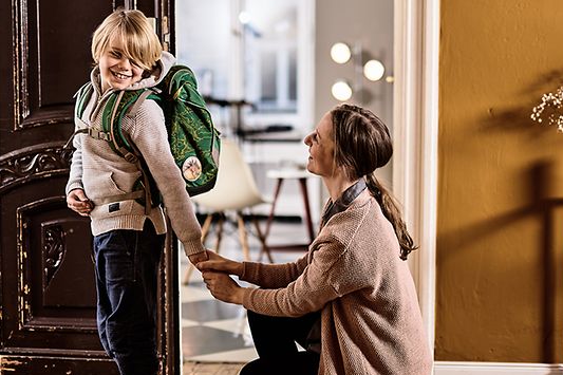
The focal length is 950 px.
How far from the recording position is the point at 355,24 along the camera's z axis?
7.47 metres

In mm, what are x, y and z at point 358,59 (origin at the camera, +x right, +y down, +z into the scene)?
(604, -1000, 7422)

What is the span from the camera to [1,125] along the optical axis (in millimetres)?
3437

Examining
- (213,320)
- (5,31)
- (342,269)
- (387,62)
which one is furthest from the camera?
(387,62)

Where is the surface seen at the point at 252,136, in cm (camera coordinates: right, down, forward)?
(-26, -46, 873)

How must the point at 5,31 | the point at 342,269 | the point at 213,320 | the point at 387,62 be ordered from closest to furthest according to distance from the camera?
the point at 342,269
the point at 5,31
the point at 213,320
the point at 387,62

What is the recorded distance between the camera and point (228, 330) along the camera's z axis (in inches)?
185

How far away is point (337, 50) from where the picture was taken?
7.15m

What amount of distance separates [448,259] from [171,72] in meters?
1.31

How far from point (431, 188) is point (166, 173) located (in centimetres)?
119

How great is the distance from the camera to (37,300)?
3.46 metres

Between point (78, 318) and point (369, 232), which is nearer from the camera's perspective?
point (369, 232)

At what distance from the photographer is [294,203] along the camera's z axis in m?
8.96

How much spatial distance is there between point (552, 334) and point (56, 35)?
2112 millimetres

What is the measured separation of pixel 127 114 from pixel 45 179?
2.62 ft

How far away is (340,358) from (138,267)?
2.16ft

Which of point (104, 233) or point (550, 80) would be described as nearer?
point (104, 233)

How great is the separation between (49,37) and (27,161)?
1.45 feet

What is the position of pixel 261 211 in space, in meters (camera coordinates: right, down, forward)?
(-0.19, 0.23, 9.03)

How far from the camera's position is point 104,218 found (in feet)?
9.19

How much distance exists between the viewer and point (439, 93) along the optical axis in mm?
3500

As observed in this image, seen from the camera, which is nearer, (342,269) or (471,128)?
(342,269)

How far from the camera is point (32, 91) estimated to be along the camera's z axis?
3406mm
